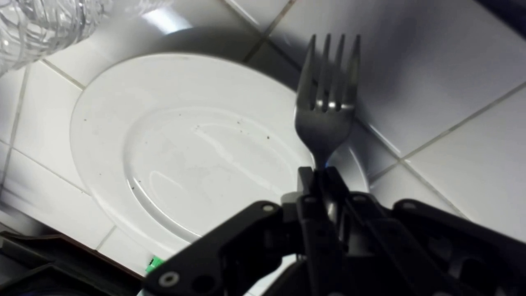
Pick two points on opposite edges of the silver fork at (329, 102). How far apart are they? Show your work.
True size ≈ 2.7 cm
Opposite edges: (296, 98), (354, 105)
Size in the image = √((354 − 296)² + (105 − 98)²) = 58 px
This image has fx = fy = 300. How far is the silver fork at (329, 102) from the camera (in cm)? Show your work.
Distance from the camera = focal length × true size ÷ size in the image = 300 × 2.7 ÷ 58 = 14.0 cm
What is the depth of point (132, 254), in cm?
32.9
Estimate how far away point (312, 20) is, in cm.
15.0
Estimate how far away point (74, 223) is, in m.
0.314
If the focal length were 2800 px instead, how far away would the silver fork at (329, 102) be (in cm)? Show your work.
Distance from the camera = focal length × true size ÷ size in the image = 2800 × 2.7 ÷ 58 = 130.3 cm
